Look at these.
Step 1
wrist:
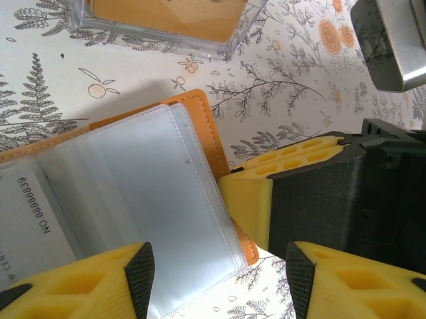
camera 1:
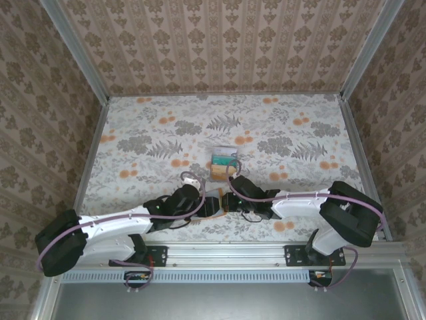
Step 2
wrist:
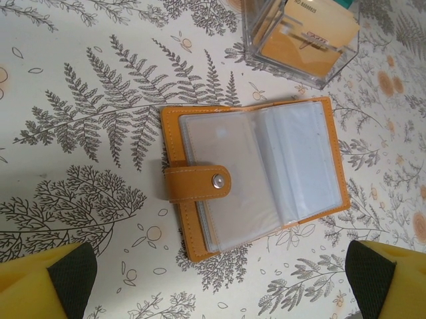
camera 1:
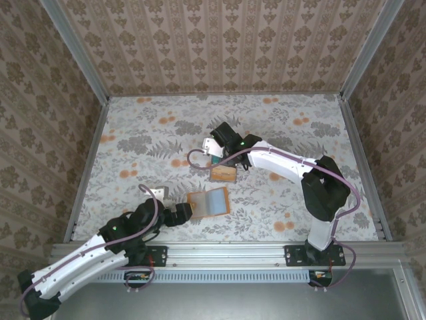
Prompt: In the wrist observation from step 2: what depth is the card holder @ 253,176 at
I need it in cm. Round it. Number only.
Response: 19

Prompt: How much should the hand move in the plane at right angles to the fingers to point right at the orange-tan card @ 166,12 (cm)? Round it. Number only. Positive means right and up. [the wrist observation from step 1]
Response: (-3, 8)

